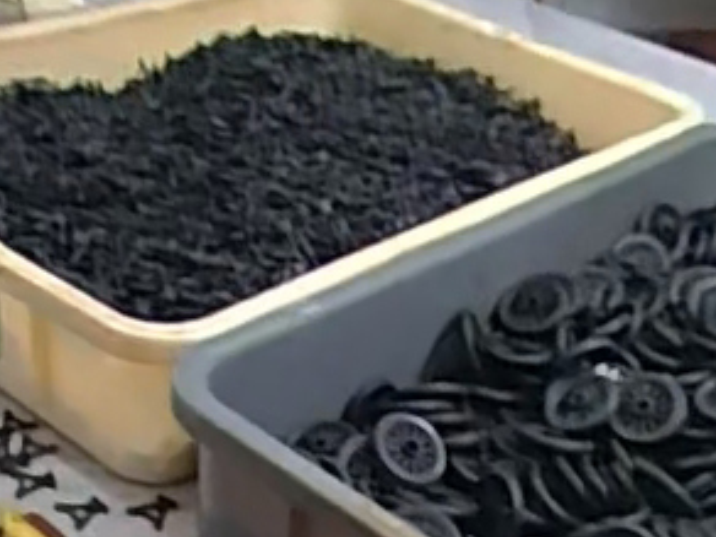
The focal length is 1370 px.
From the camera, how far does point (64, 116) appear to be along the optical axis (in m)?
0.869

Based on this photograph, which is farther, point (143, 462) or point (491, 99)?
point (491, 99)

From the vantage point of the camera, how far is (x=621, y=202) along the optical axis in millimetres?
843

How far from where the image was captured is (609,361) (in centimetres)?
69.1

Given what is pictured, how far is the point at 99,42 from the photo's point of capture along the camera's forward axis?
0.964 meters

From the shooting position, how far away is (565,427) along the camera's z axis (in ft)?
2.210

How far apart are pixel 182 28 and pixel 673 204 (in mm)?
367

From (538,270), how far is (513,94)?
0.951ft

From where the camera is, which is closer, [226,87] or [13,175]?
[13,175]

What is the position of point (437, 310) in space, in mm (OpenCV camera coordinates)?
(41, 22, 711)

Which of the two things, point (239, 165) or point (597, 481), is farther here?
point (239, 165)

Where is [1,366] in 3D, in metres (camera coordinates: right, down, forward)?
(-0.185, 0.051, 0.699)

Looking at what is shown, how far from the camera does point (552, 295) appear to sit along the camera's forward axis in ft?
2.461

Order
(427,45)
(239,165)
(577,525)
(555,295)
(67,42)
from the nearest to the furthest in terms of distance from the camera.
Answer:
(577,525) < (555,295) < (239,165) < (67,42) < (427,45)

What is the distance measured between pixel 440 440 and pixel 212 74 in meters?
0.393

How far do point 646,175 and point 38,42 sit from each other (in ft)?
1.335

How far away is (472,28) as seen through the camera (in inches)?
41.20

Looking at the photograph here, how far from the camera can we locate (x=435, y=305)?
707 mm

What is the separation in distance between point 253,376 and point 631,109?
46.2cm

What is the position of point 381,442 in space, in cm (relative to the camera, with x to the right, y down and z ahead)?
(1.1, 8.1, 63.5)

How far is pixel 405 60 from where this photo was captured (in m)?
1.039

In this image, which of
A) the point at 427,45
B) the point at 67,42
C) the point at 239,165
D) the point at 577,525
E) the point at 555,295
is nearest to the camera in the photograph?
the point at 577,525

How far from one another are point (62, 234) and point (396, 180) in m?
0.211
